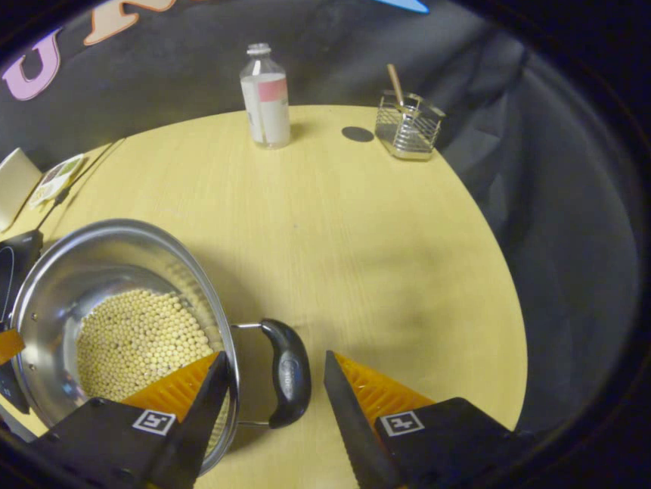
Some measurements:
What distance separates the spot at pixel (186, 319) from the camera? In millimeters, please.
190 mm
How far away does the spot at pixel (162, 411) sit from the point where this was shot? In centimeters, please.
6.0 cm
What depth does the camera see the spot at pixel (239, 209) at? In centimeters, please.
27.4 cm
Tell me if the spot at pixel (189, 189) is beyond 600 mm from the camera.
No
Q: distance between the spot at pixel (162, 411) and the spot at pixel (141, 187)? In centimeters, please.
36.2 cm
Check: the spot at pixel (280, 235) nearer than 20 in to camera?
Yes
